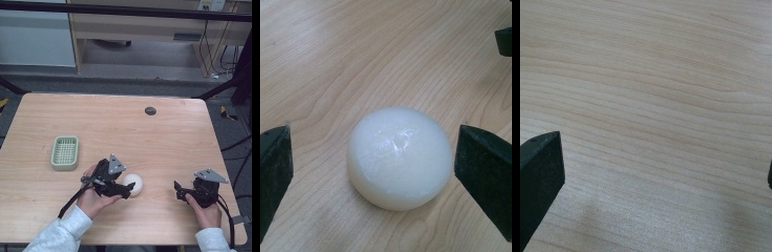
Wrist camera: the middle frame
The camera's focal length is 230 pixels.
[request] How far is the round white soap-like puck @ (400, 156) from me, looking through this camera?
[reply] 13.5 cm
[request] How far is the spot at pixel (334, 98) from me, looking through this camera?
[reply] 19.7 cm
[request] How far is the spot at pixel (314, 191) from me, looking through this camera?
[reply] 15.4 cm
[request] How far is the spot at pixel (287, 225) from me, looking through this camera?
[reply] 14.0 cm
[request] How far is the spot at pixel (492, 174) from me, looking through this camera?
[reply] 8.3 cm
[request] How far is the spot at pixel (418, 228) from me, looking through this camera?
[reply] 15.1 cm
